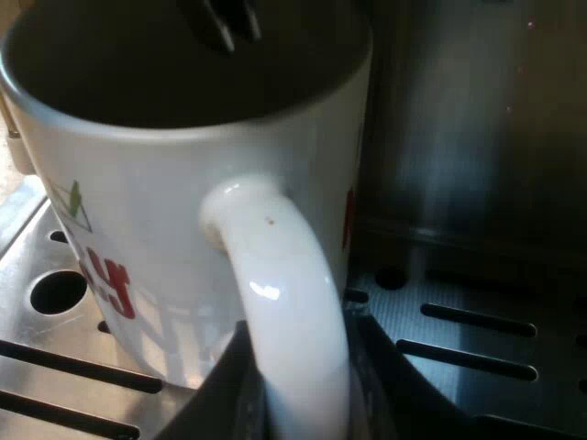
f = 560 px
<question>Does the slotted steel drip tray at 477,321 fall at a range of less than 0.4 metres from the camera?</question>
<answer>yes</answer>
<question>Give the range difference of pixel 543,241 relative to the dark twin-nosed spout at 225,23.</question>
<answer>0.089 metres</answer>
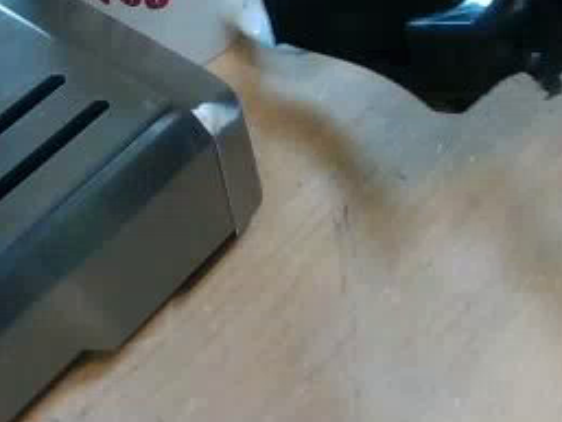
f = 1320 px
<question>Does the pale wooden table at 506,385 fall at a range of less than 0.2 metres from the camera?</question>
<answer>no</answer>
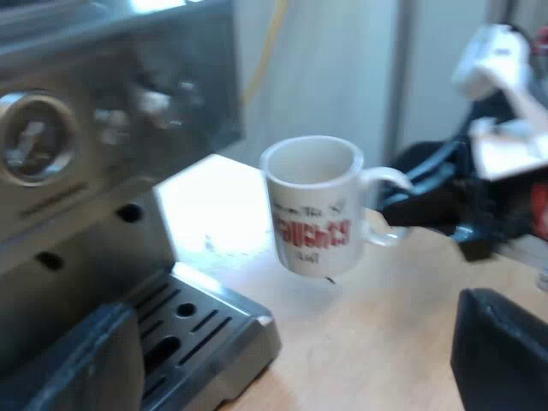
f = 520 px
<question>Does the tabletop at 402,325 fall at a range of less than 0.23 metres from the camera?</question>
<answer>no</answer>
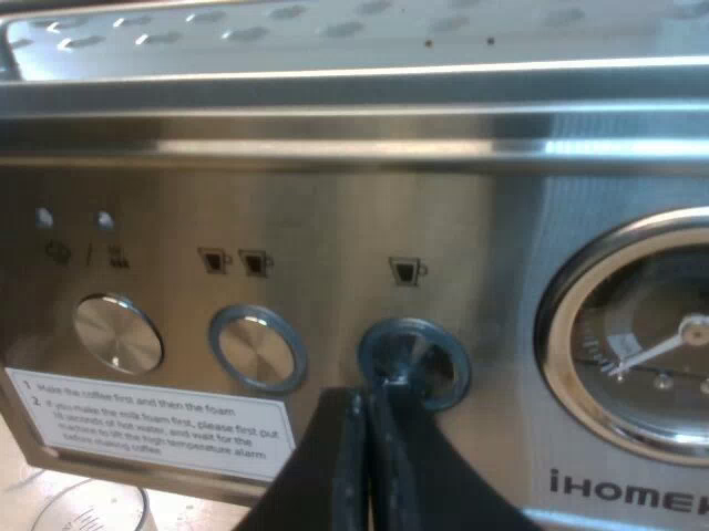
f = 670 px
<question>Does the white instruction sticker at 155,426 fall at a range of less than 0.2 metres from the camera?</question>
<answer>yes</answer>
